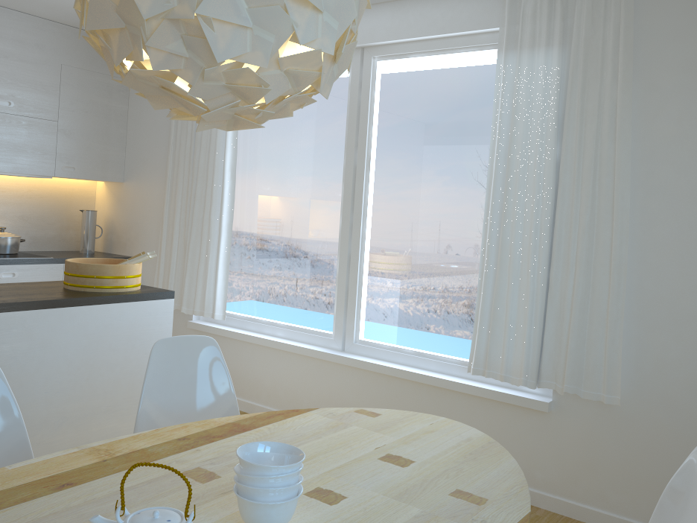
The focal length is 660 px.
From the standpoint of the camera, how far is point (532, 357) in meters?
3.27

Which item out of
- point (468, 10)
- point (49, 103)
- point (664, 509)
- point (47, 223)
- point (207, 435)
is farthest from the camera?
point (47, 223)

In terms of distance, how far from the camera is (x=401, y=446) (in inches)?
79.7

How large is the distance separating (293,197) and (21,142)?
6.72 feet

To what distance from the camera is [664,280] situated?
3.02 metres

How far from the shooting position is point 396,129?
3.97 meters

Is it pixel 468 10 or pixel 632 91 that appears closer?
pixel 632 91

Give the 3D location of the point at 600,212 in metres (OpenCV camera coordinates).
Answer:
(1.20, -0.23, 3.12)

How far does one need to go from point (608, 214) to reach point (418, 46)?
151cm

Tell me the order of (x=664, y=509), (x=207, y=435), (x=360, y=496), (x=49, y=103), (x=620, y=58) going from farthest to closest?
(x=49, y=103) > (x=620, y=58) > (x=207, y=435) > (x=664, y=509) > (x=360, y=496)

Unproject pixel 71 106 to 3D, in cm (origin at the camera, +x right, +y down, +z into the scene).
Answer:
(-213, -119, 501)

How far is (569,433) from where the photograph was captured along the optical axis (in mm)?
3304

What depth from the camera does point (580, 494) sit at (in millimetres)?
3281

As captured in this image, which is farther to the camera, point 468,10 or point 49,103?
point 49,103

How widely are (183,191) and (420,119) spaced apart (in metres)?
1.97

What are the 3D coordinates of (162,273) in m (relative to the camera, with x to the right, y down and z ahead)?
(-1.42, 0.09, 5.05)

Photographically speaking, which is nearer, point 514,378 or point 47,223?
point 514,378

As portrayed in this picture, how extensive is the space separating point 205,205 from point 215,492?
330 cm

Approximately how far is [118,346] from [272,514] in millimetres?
2076

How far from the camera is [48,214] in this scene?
17.6 ft

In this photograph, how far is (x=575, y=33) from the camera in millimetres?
3157

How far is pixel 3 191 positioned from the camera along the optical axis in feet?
16.6

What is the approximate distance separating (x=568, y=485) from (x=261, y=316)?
2284 millimetres
